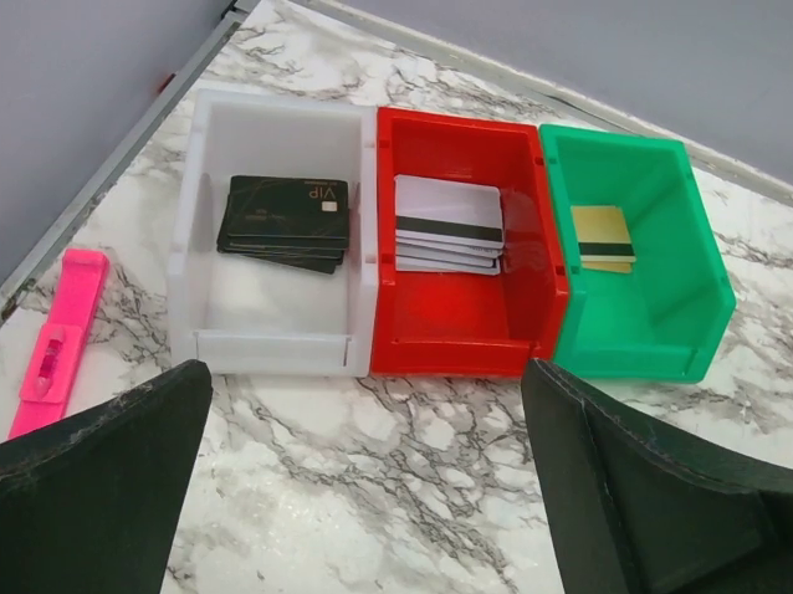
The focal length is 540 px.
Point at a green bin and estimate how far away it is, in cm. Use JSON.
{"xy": [633, 354], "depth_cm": 36.7}
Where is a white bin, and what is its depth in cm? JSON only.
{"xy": [271, 353], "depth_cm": 33.2}
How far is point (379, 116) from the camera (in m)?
0.375
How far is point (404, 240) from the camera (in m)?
0.406
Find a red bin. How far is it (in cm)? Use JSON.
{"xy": [459, 354], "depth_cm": 34.9}
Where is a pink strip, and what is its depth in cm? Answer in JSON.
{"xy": [61, 342], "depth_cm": 33.7}
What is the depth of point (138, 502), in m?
0.105
